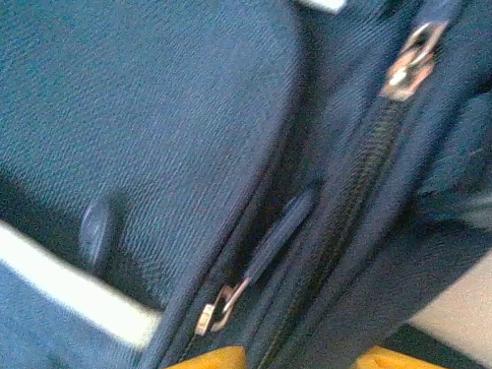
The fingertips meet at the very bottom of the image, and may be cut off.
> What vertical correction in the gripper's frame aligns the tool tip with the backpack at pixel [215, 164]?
41 millimetres up
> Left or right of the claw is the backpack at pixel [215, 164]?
left
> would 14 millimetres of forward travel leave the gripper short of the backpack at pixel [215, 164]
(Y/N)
Y
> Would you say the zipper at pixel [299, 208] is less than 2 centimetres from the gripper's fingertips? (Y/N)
N
